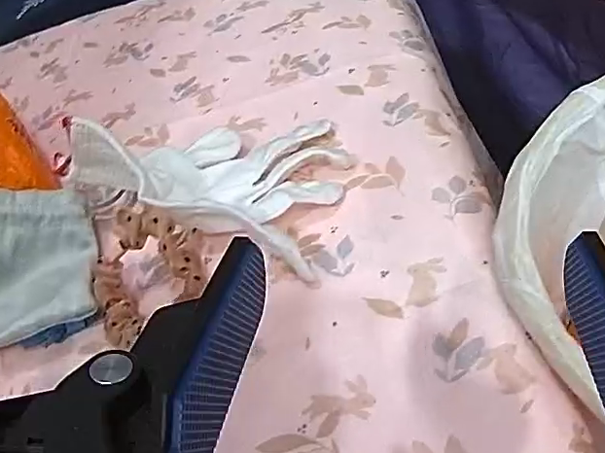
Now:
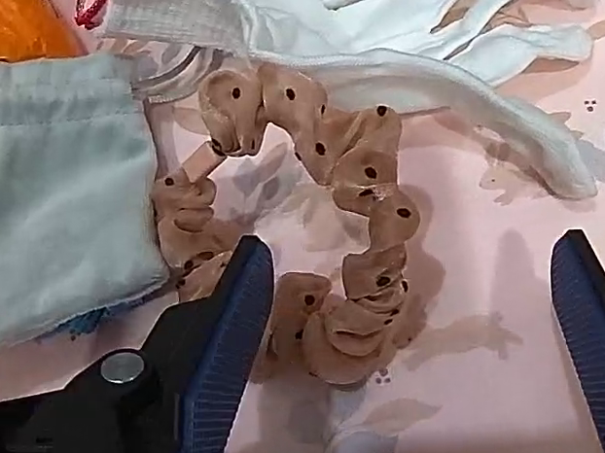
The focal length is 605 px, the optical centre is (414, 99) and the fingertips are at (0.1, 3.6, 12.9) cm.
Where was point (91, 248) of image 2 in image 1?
[59, 293]
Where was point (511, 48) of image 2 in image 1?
[280, 198]
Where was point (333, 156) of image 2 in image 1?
[169, 251]
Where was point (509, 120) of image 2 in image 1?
[267, 240]
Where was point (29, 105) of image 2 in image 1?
[26, 216]
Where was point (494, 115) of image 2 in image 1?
[262, 237]
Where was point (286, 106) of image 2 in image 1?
[153, 226]
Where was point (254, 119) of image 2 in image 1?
[137, 232]
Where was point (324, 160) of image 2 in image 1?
[165, 253]
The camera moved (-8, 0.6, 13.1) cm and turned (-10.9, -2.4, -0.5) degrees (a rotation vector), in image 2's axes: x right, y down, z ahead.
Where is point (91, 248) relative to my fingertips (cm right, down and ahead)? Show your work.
In image 1: (59, 293)
Lens distortion: too large to triangulate
Depth ≈ 13.8 cm
Right of the camera ≈ -8.4 cm
Down from the camera ≈ 3.9 cm
Offset = (right, down, depth) - fingertips = (-8.4, 3.9, 13.8) - (0.1, 3.6, 12.9) = (-8.5, 0.3, 0.9) cm
Between the fingers? no
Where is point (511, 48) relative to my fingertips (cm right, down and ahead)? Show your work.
In image 1: (280, 198)
Lens distortion: small
With the camera's turn undone = (280, 198) rotated by (10.9, 2.4, 0.5) degrees = (308, 81)
Shift in x = 308 - 511 = -203 px
Pixels from centre = 308 - 414 = -106 px
Depth = (focal length * move right - pixels from centre * move ahead) / shift = (605 * (-8) - (-106) * 13.1) / (-203) = (-4840 - (-1388.6)) / (-203) = -3451.4 / (-203) = 17.0 cm
Right of the camera = (x - centre x) * depth / focal length = (511 - 414) * 17.0 / 605 = 2.7 cm
Down from the camera = (y - centre y) * depth / focal length = (48 - 99) * 17.0 / 605 = -1.4 cm
Offset = (right, down, depth) - fingertips = (2.7, -1.4, 17.0) - (0.1, 3.6, 12.9) = (2.6, -5.0, 4.1) cm
Between the fingers? no
